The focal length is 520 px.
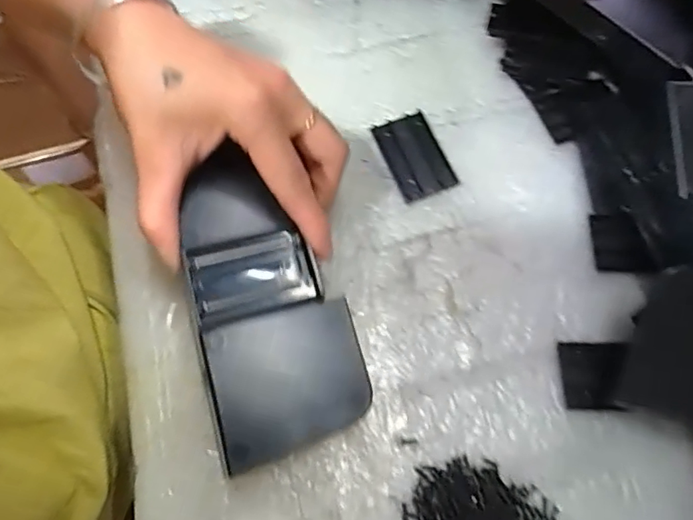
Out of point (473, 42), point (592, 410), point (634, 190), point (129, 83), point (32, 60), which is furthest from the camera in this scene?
point (32, 60)

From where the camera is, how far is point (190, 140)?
0.24 meters

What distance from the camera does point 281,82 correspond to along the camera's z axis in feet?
0.79

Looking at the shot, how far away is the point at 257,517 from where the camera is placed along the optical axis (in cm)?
25.2

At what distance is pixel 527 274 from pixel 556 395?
0.217ft

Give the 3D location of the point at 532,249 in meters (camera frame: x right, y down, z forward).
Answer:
(0.107, -0.006, 0.300)

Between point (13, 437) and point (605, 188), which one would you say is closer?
point (13, 437)

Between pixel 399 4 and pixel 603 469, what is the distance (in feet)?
1.02

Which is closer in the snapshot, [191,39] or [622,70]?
[191,39]

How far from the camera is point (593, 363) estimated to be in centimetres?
27.6

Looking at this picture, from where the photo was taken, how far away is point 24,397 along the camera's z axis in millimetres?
205

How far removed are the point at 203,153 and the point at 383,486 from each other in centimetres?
18.2

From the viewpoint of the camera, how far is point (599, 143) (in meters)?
0.32

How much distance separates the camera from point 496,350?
28.2 centimetres

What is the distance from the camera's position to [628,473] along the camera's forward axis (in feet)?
0.85

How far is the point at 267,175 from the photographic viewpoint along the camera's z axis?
0.800 feet

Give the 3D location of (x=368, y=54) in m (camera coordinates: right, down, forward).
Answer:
(0.015, -0.138, 0.344)

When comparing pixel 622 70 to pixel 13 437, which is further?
pixel 622 70

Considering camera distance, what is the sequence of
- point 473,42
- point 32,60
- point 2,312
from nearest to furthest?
point 2,312, point 473,42, point 32,60

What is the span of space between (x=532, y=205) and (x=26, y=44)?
72.2 cm

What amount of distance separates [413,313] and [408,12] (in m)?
0.21

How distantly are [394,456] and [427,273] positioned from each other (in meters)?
0.10

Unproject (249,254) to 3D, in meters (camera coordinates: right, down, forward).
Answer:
(-0.046, -0.003, 0.253)
